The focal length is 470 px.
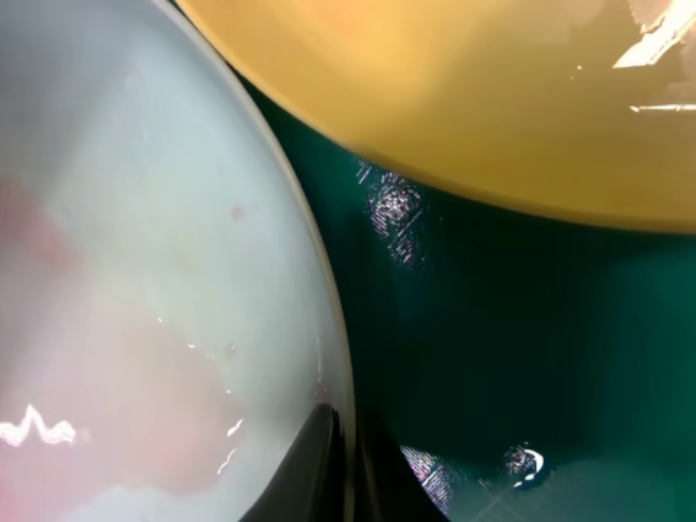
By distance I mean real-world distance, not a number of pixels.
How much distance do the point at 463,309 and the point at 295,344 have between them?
35mm

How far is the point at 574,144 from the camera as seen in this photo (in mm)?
79

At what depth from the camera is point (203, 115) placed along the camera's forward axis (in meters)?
0.099

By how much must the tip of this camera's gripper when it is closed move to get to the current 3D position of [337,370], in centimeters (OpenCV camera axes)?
(-0.2, -1.2, 0.3)

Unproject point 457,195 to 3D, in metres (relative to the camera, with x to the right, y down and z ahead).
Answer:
(0.020, -0.012, 0.087)

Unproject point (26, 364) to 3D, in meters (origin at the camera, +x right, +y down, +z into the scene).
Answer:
(-0.081, 0.026, 0.118)

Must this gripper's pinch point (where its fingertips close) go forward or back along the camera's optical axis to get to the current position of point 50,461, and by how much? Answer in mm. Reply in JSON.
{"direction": "forward", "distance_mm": 25}

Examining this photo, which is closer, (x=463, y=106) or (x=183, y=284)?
(x=463, y=106)

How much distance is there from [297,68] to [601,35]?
5.2 cm

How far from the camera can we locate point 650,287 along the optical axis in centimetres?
8.4

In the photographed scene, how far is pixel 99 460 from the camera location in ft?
0.382

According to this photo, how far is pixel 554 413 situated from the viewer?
91 millimetres

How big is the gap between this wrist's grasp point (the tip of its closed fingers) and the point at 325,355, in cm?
1.6

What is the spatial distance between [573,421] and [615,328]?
0.020 meters

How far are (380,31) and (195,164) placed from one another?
47 mm

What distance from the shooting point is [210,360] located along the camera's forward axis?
0.343 ft

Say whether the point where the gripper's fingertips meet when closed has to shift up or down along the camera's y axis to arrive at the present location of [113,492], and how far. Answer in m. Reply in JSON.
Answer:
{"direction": "down", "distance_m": 0.024}

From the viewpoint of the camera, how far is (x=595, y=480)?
3.59 inches

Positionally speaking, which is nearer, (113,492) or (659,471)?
(659,471)

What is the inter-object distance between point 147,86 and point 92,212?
0.104ft

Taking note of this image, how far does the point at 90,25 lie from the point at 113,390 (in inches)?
3.30

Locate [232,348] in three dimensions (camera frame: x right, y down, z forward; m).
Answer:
(-0.025, 0.019, 0.103)

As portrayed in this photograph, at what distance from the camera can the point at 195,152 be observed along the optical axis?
0.328 feet

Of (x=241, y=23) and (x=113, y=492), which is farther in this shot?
(x=113, y=492)

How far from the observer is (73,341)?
113 millimetres
